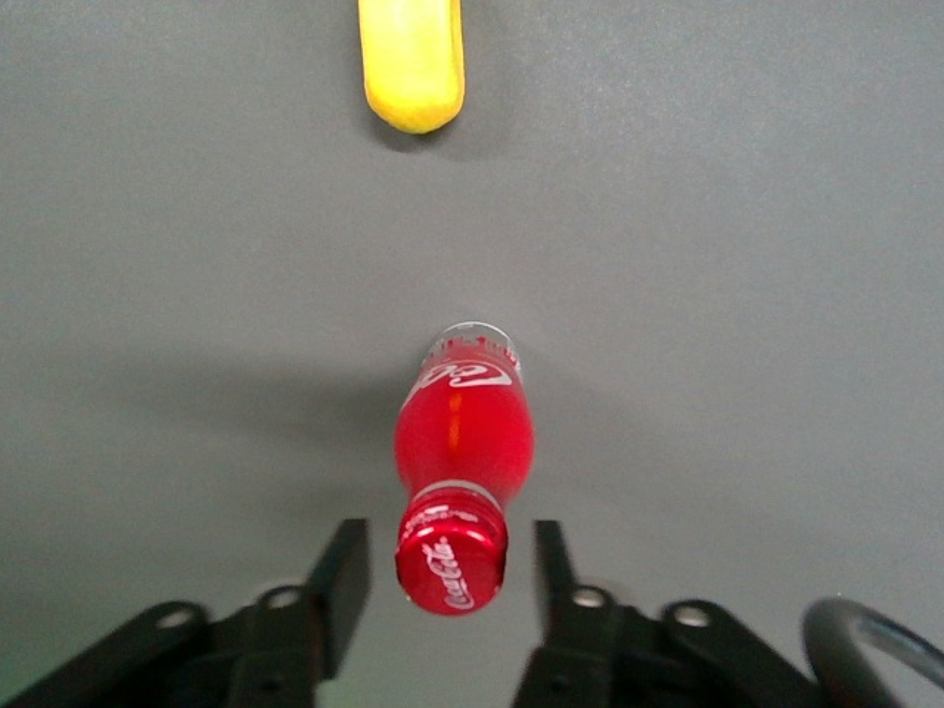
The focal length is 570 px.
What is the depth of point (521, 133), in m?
0.28
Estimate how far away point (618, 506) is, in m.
0.33
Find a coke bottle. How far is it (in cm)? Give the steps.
Location: (463, 441)
Edges: (398, 468), (528, 468)
Apparent size = 528 - 398 = 130 px
Physical size ≈ 4.2 cm
Distance = focal length · physical size / apparent size = 570 · 4.2 / 130 = 18.4 cm
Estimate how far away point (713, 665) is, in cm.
8.7
